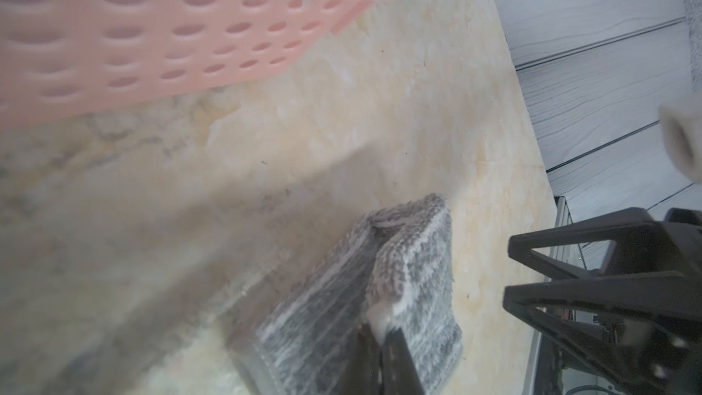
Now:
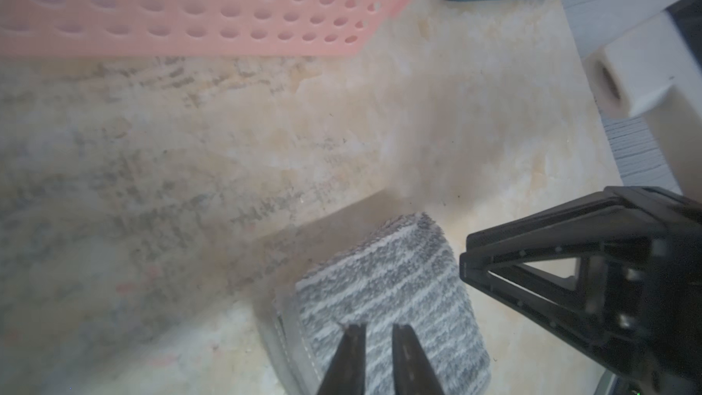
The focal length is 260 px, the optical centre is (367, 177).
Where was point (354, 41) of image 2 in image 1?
[282, 61]
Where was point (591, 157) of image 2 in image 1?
[517, 130]
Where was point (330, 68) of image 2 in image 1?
[252, 97]
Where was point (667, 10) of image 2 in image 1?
moved
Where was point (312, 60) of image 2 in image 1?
[224, 90]
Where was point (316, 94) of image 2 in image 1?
[239, 138]
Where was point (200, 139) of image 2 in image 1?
[48, 271]
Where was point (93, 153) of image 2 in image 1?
out of view
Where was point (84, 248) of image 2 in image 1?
out of view
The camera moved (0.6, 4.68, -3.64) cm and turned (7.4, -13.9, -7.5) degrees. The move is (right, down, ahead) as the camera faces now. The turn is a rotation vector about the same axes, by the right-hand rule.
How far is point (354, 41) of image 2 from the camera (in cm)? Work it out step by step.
Same point in image 1: (282, 61)
Lens distortion: small, but non-square pixels can throw off triangulation
Depth by eye ≈ 17.4 cm
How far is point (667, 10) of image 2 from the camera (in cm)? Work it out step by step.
Same point in image 1: it moved, so can't triangulate
Depth by eye ≈ 9.0 cm
